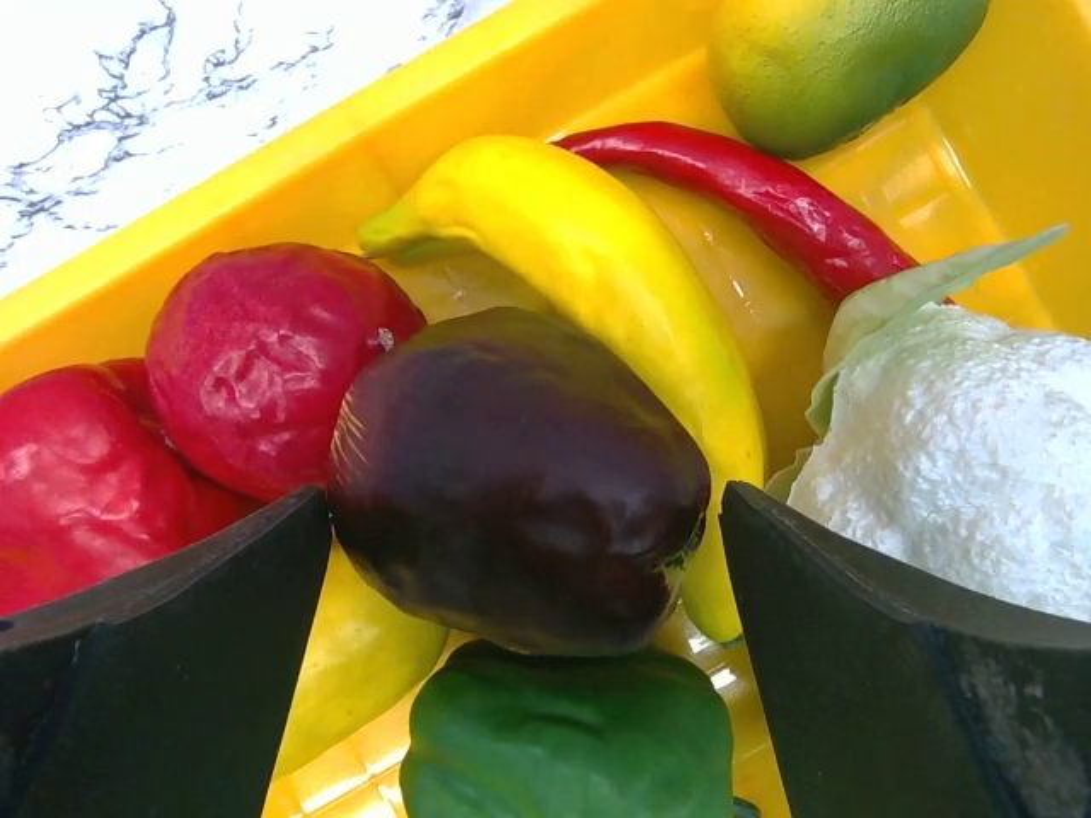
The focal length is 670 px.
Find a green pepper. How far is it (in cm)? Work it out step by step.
Pixel: (517, 733)
Opposite edges: (411, 729), (730, 729)
Apparent size = 730 − 411 = 319 px
Physical size ≈ 8.5 cm
Distance = focal length × physical size / apparent size = 670 × 8.5 / 319 = 17.9 cm
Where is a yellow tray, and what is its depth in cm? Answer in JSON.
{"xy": [979, 162], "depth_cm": 21.9}
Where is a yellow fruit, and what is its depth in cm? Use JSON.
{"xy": [369, 655], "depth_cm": 17.3}
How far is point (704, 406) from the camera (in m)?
0.162
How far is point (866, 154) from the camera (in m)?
0.227
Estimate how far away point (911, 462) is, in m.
0.146
